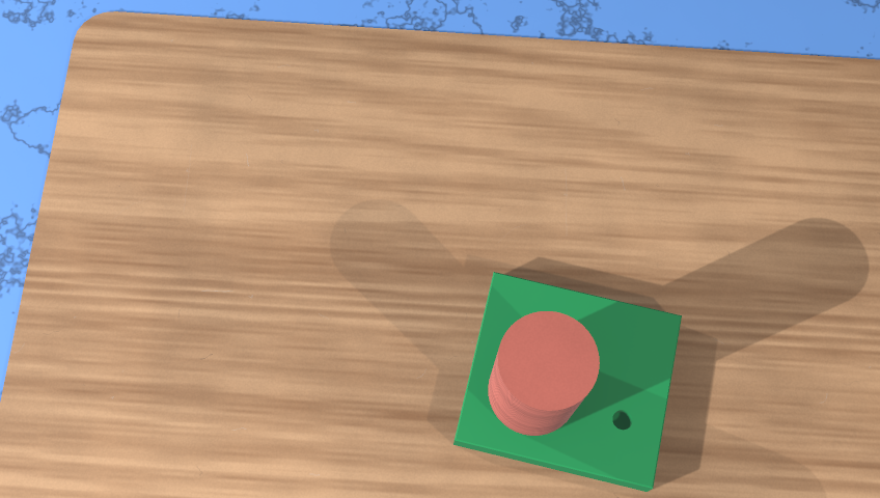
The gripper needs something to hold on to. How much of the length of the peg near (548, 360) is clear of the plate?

4.8 centimeters

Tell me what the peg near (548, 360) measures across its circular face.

3.3 centimeters

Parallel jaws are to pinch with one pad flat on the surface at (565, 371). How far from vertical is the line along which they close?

0 degrees

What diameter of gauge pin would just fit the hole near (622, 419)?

0.7 centimeters

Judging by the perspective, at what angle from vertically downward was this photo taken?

20 degrees

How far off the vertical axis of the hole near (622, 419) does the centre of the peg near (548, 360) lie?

3.4 centimeters

